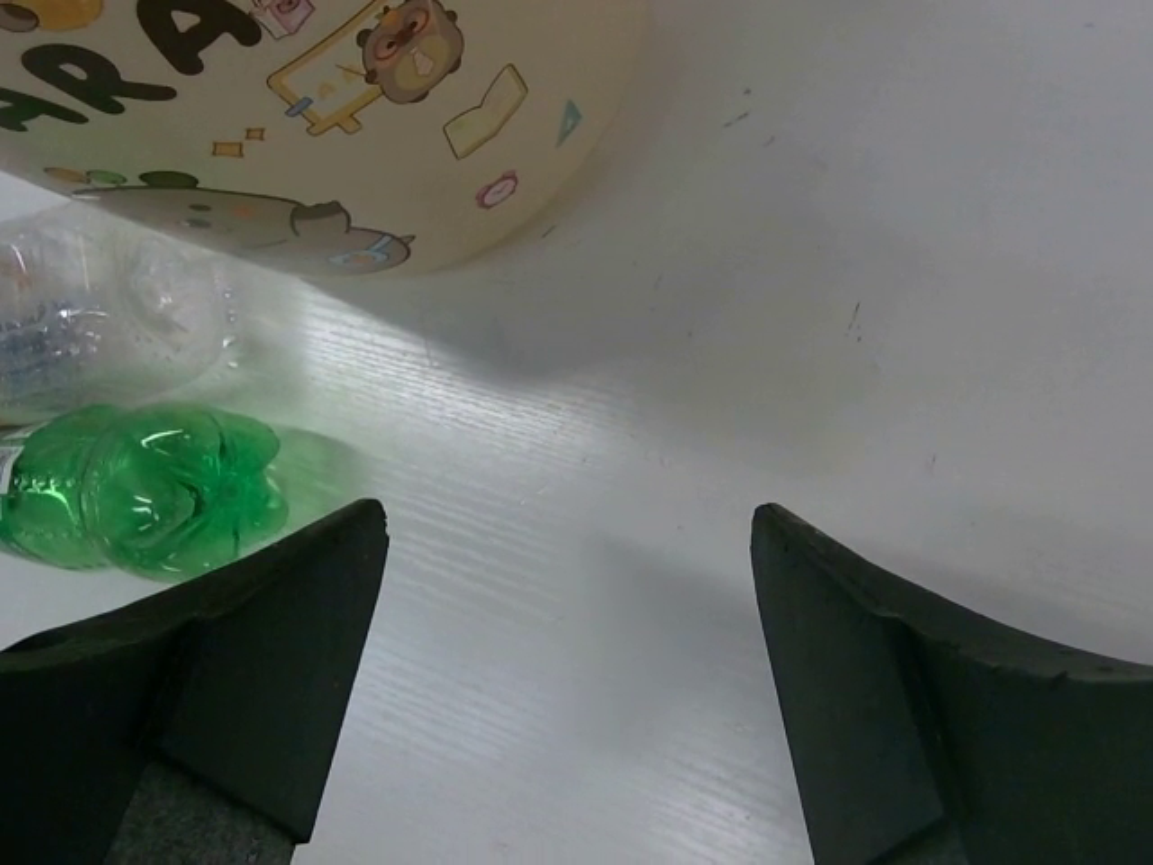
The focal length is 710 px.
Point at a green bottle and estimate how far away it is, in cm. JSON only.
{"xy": [157, 491], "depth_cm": 22.2}
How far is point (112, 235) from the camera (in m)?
0.274
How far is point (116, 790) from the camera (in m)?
0.068
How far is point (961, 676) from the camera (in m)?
0.065
